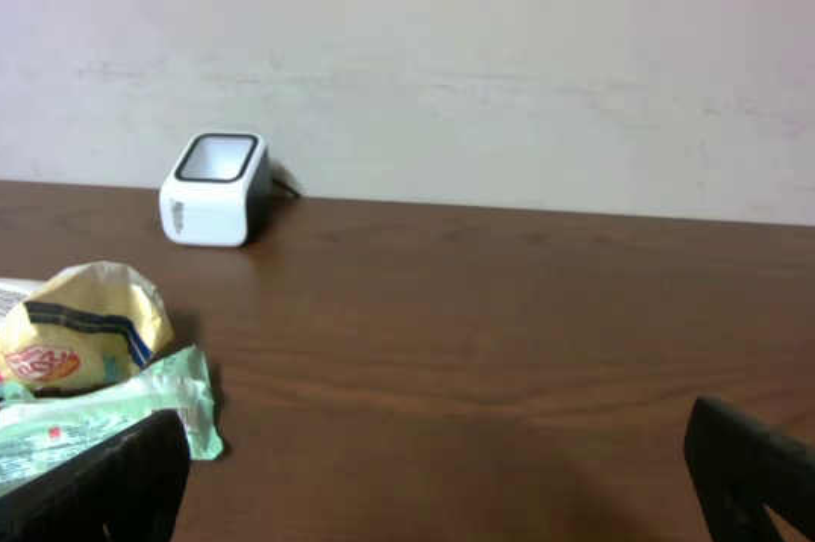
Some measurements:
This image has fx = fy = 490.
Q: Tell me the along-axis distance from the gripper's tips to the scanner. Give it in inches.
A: 15
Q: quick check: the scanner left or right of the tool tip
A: left
